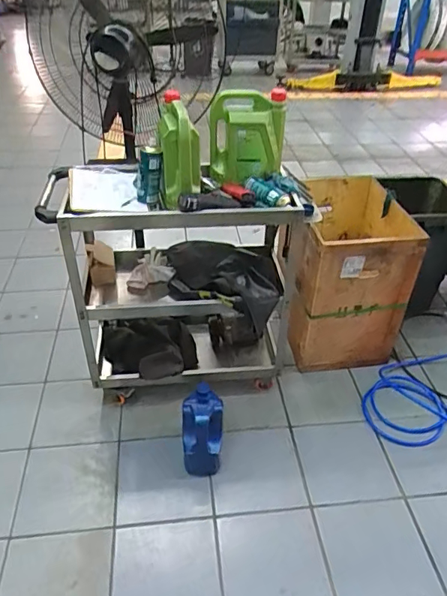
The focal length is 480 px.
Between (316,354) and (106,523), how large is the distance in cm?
100.3

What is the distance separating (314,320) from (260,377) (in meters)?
0.31

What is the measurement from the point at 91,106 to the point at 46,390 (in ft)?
3.58

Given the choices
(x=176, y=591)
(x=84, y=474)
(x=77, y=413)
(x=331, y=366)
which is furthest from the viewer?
(x=331, y=366)

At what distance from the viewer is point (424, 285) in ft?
7.78

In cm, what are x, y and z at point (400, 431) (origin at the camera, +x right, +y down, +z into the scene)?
(68.2, 51.7, 185.0)

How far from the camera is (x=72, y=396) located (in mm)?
1871

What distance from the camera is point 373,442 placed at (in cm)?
180.1

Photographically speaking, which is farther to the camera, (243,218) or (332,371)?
(332,371)

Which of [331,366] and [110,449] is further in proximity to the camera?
[331,366]

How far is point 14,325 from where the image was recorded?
219.2cm

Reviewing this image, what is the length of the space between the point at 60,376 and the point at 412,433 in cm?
140.7

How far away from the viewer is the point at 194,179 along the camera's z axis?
1.42 metres

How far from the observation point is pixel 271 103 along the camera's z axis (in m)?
1.45

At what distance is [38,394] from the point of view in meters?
1.89

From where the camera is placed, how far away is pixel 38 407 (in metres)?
1.82

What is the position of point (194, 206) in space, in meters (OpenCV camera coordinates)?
(-0.082, -0.262, 1.365)

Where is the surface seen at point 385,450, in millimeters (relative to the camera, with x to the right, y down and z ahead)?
(608, 571, 1793)

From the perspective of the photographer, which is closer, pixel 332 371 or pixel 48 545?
pixel 48 545

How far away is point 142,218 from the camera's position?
4.545 feet

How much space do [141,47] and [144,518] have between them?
1.47 m

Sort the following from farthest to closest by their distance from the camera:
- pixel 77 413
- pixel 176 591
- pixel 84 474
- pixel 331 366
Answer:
pixel 331 366, pixel 77 413, pixel 84 474, pixel 176 591

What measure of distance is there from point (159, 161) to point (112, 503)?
3.532 feet
